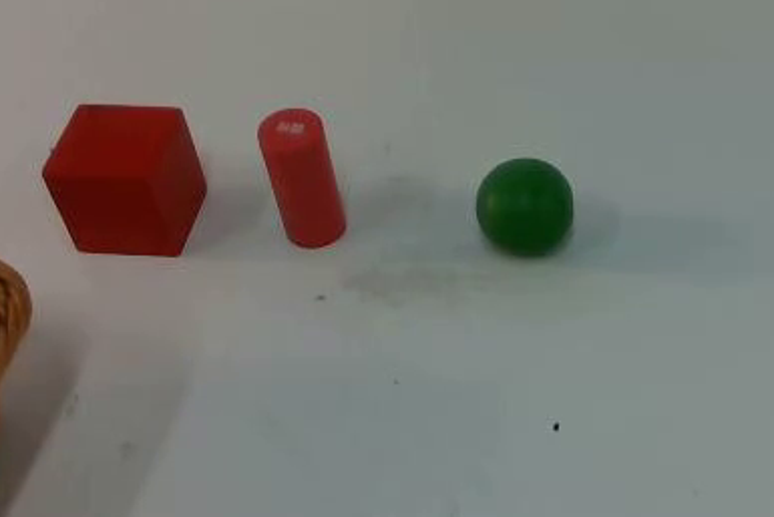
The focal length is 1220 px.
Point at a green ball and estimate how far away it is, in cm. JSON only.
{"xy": [523, 200], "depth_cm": 54.0}
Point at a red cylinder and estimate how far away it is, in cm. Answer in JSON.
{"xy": [290, 135], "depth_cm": 53.3}
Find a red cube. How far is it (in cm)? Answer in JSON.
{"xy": [125, 176], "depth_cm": 53.8}
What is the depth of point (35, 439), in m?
0.507
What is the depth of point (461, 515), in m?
0.474
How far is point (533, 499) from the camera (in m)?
0.477
